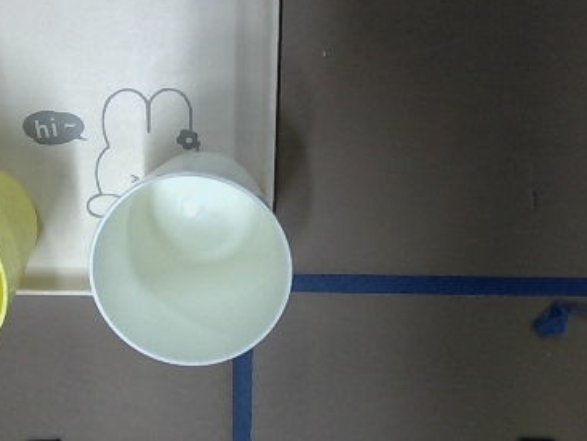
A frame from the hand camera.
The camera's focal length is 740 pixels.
Please report the distance between the lens and the surface at (478, 432). I need it in cm. Roughly is fine.

40 centimetres

Please report the distance between the lens and the surface at (125, 315). I need it in cm. Roughly is fine.

29 centimetres

Please report the distance between the lens and the surface at (369, 433). I need it in cm. Roughly is fine.

40 centimetres

Please report the distance between the lens and the surface at (159, 66). I need it in cm. Roughly is fine.

33 centimetres

Please report the distance between the lens and the surface at (47, 428). I need it in cm. Roughly is fine.

39 centimetres

